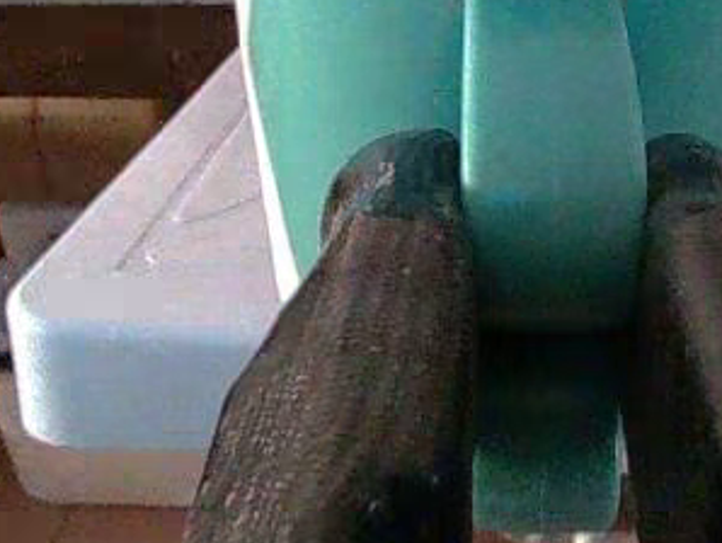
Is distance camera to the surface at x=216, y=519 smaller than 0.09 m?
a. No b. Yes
b
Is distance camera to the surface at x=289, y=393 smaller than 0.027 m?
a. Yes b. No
b
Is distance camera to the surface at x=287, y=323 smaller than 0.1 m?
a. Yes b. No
a
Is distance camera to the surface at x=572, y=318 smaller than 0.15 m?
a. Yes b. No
a
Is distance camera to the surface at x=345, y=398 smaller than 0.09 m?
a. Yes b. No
a
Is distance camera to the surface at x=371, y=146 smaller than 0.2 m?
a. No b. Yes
b
